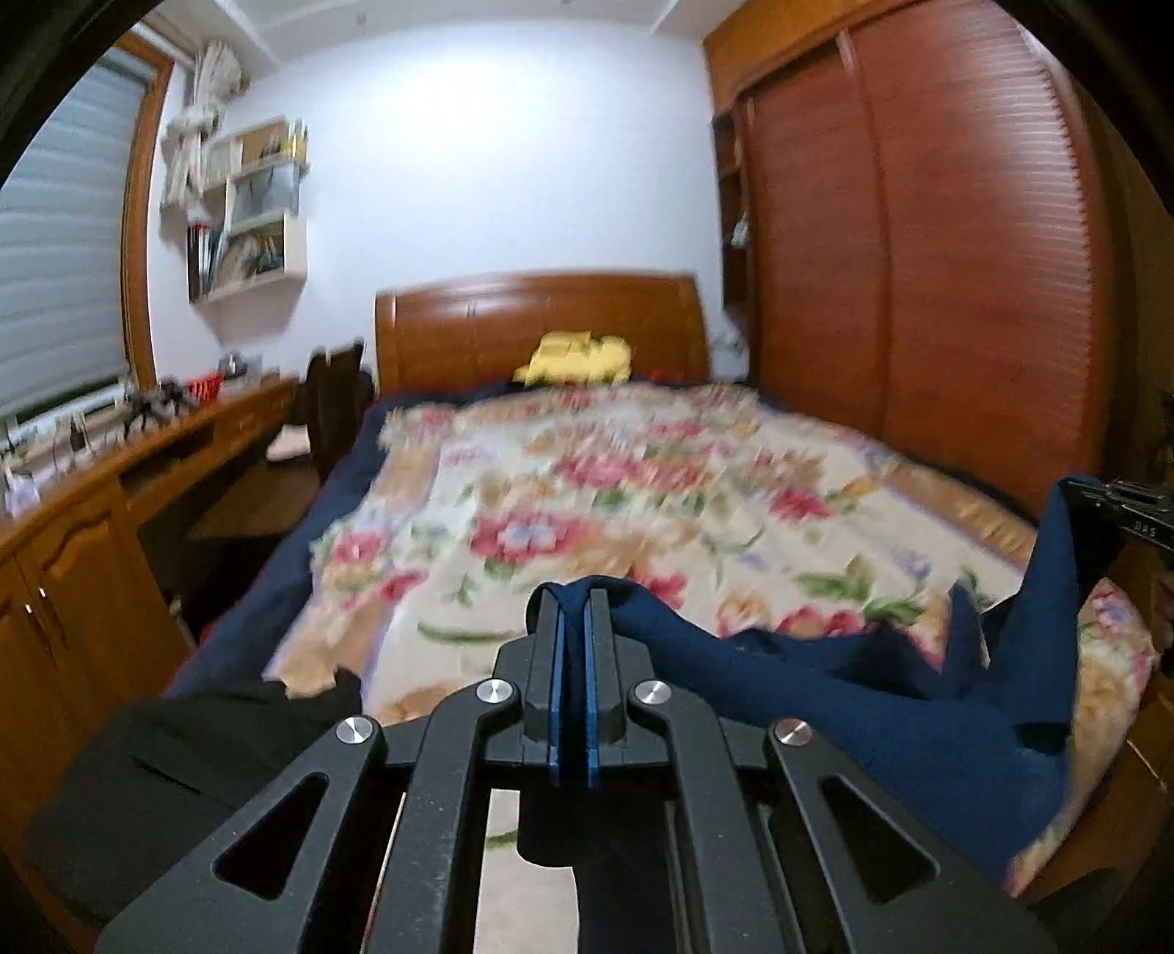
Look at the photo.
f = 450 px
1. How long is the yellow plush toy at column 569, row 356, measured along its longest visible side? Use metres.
Somewhere around 0.363 metres.
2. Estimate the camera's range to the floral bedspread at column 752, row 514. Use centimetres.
The depth is 72.3 centimetres.
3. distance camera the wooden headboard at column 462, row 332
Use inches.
Estimated at 64.4 inches.
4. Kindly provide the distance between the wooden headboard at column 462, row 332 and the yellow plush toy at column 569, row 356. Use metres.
It comes to 0.435 metres.
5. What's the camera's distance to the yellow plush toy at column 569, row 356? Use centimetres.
It's 158.1 centimetres away.
